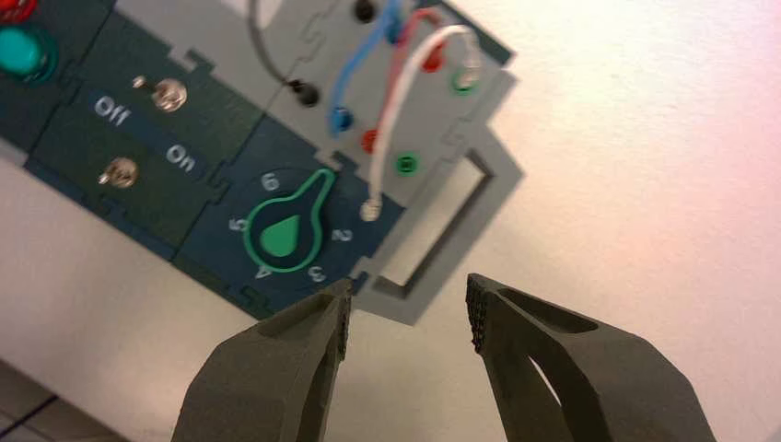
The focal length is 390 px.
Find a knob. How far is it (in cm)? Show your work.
Position in the image: (286, 231)
Endpoints: (252, 210), (321, 224)
Apparent size = sqrt((321 - 252)^2 + (224 - 210)^2) = 70 px
Real size ≈ 3.8 cm
Depth = focal length * real size / apparent size = 390 * 3.8 / 70 = 21.2 cm
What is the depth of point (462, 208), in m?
0.245
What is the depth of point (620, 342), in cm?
8.1
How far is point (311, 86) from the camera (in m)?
0.221
